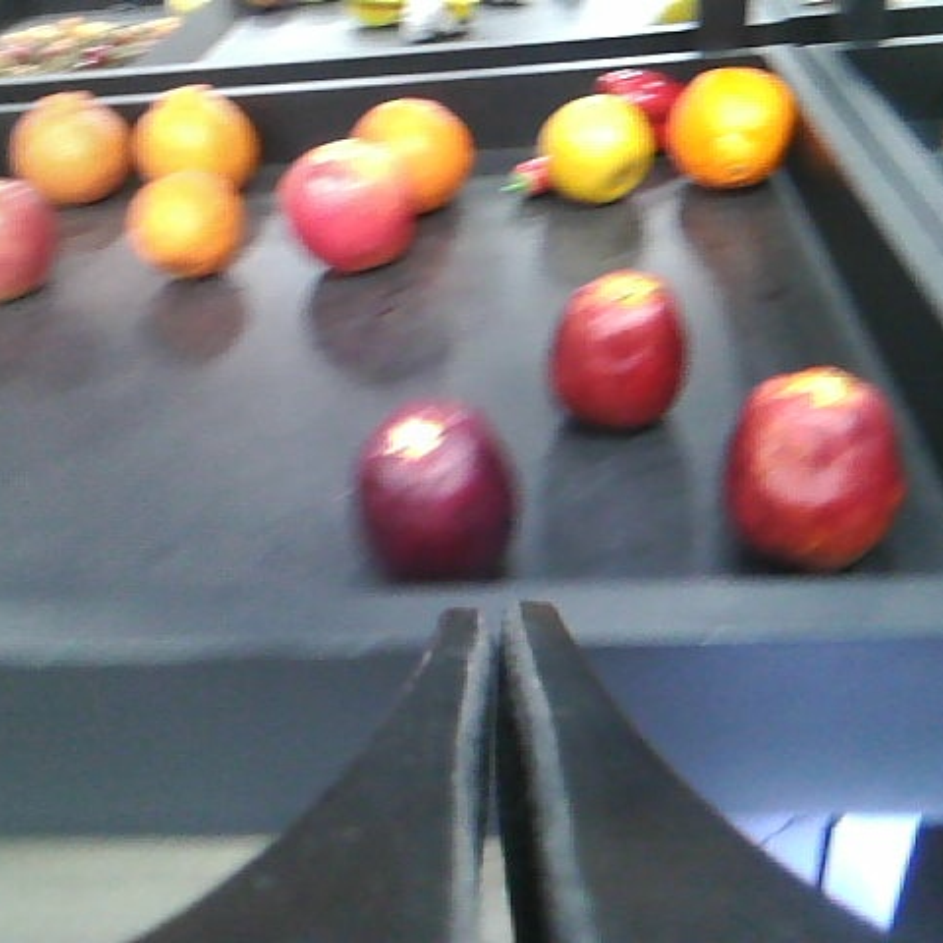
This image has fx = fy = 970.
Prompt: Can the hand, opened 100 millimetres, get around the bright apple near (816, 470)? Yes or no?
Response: Yes

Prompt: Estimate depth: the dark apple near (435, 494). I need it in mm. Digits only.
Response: 406

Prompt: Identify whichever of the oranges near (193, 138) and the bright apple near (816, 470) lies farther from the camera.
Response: oranges

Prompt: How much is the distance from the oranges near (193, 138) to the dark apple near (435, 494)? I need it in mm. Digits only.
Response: 591

